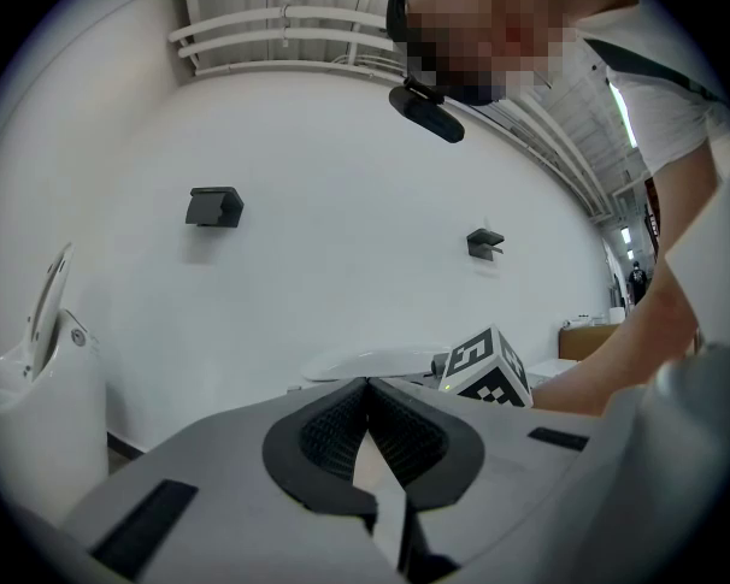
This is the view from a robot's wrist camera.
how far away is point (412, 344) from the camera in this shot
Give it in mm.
About 674 mm
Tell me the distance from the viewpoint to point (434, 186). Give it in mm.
About 873 mm
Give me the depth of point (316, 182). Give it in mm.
About 707 mm
